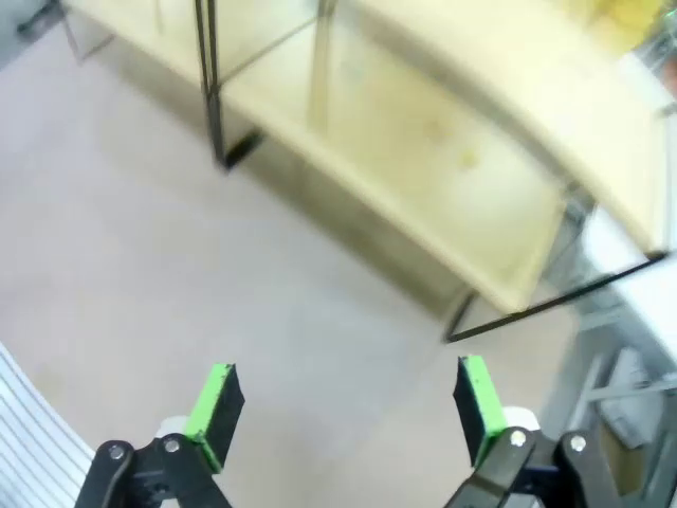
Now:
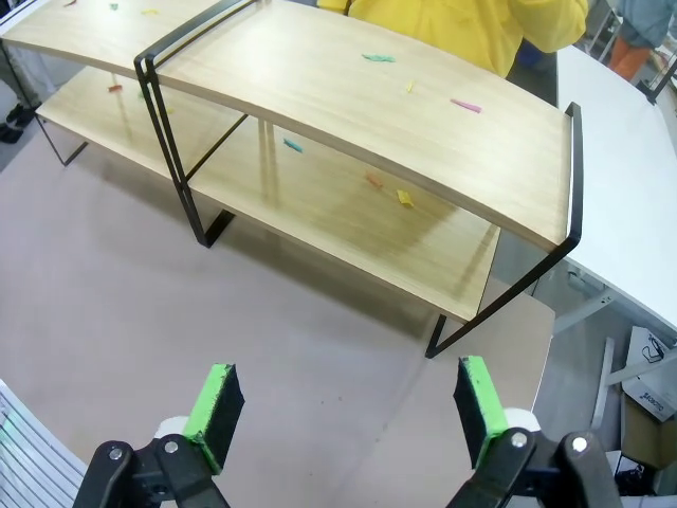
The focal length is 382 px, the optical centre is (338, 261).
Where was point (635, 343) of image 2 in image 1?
[623, 365]
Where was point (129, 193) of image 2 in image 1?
[146, 98]
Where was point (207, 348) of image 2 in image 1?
[205, 286]
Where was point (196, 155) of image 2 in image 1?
[235, 59]
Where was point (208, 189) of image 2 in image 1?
[244, 102]
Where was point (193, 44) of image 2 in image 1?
out of view
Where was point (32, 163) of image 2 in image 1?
[46, 55]
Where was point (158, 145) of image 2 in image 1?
[193, 40]
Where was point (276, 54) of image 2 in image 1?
out of view
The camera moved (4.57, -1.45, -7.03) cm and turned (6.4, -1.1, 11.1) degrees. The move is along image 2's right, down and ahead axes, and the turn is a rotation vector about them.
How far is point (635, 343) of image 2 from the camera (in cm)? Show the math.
Same point in image 1: (623, 365)
Lens distortion: too large to triangulate
Estimated depth ≈ 146.8 cm
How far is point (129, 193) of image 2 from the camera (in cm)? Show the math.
Same point in image 1: (146, 98)
Lens distortion: too large to triangulate
Estimated depth ≈ 63.8 cm
